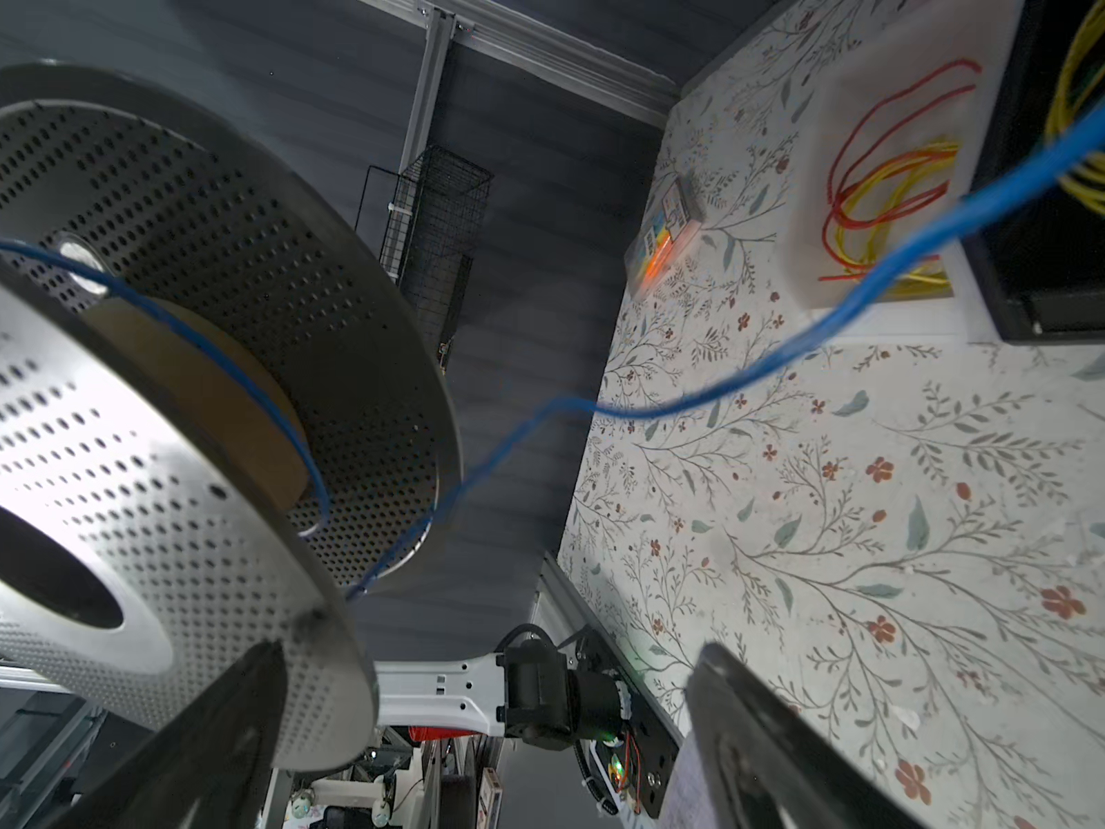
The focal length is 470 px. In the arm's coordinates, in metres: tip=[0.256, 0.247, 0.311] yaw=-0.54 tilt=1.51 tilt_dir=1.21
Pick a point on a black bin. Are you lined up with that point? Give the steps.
Black bin: pixel (1005, 287)
Where the gripper would land if lowered vertically: (483, 669)
Gap right in the picture ≈ 0.087 m
Gap up in the picture ≈ 0.165 m
Picture right, in the arm's axes = (cos(yaw), sin(yaw)) = (cos(-0.54), sin(-0.54)) = (0.858, -0.514)
Picture up, in the arm's axes = (-sin(yaw), cos(yaw)) = (0.514, 0.858)
Move = gap right × picture right + gap up × picture up = 0.087 × (0.858, -0.514) + 0.165 × (0.514, 0.858) = (0.159, 0.097) m
Goal = tip + move = (0.256, 0.247) + (0.159, 0.097) = (0.415, 0.344) m
Distance to move = √(0.159² + 0.097²) = 0.186 m
Lined up (within 0.02 m)? 0.186 ≥ 0.02, so no
